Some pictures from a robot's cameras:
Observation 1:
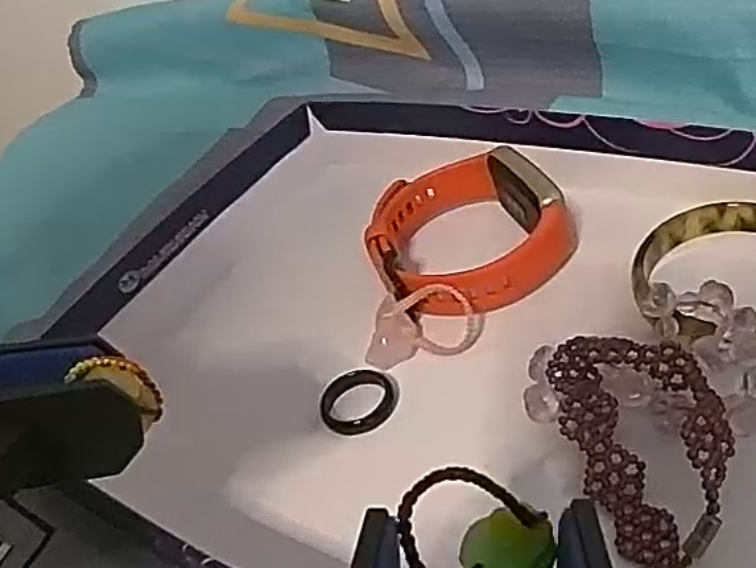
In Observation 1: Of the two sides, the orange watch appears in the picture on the right.
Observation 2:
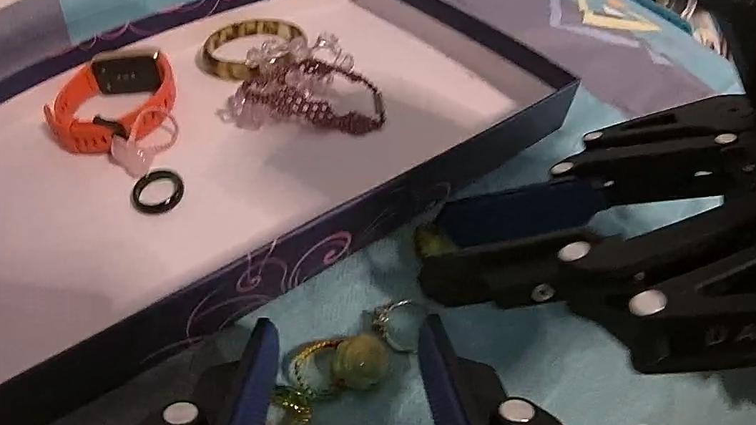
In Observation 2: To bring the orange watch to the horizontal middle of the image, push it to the right.
